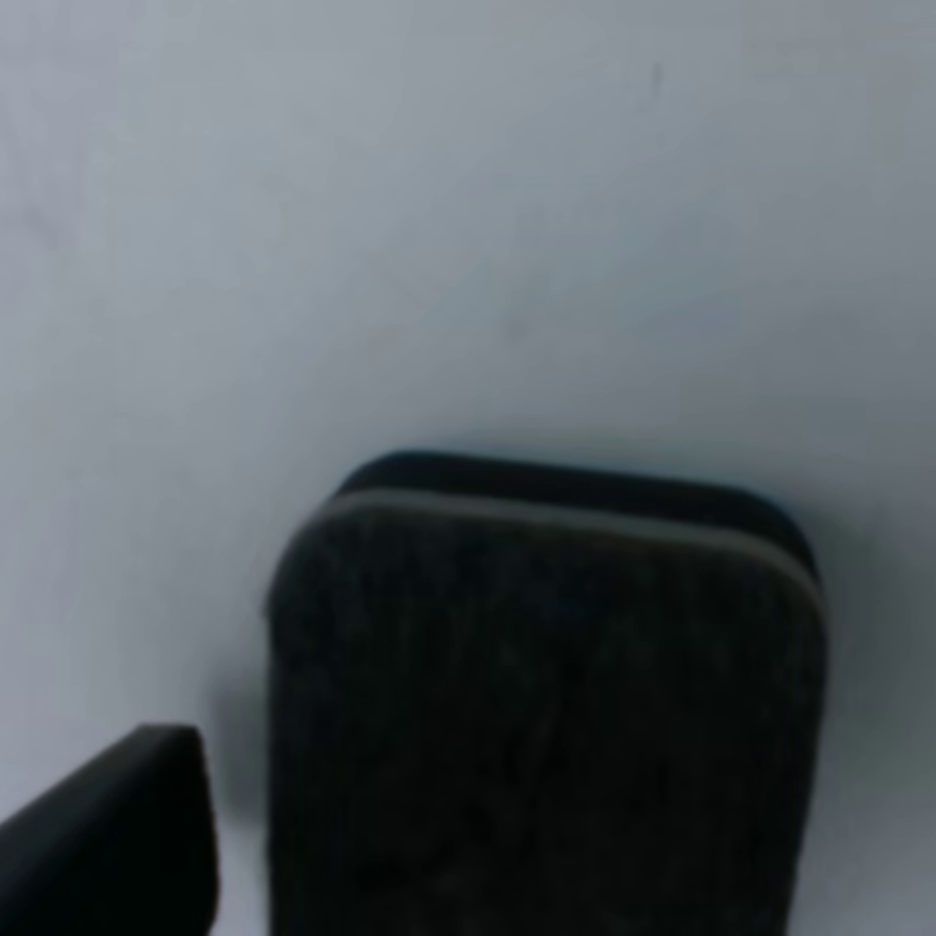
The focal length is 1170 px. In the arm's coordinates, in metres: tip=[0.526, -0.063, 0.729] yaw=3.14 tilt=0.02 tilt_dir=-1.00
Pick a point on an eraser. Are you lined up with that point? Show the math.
Eraser: at (548, 702)
Spot straight below the gripper: (656, 777)
Error right in the image ≈ -0.010 m
Error up in the image ≈ 0.014 m
Image right, in the arm's axes = (cos(yaw), sin(yaw)) = (cos(3.14), sin(3.14)) = (-1.000, 0.002)
Image up, in the arm's axes = (-sin(yaw), cos(yaw)) = (-0.002, -1.000)
Move = error right * image right + error up * image up = -0.010 * (-1.000, 0.002) + 0.014 * (-0.002, -1.000) = (0.010, -0.014) m
Target = tip + move = (0.526, -0.063) + (0.010, -0.014) = (0.536, -0.077) m
Length of the move = sqrt(0.010^2 + (-0.014)^2) = 0.017 m
Lined up (within 0.02 m)? 0.017 < 0.02, so yes
